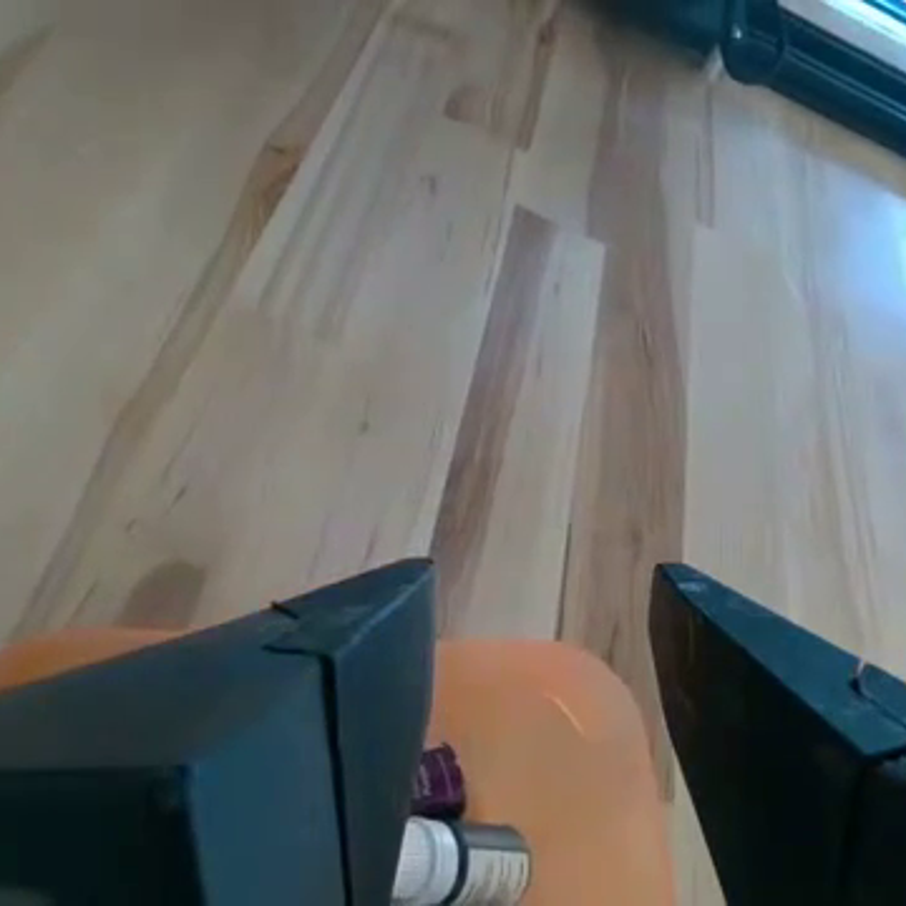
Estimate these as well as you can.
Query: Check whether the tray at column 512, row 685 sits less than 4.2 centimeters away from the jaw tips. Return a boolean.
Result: false
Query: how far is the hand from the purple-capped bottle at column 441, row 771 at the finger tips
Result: 10.7 centimeters
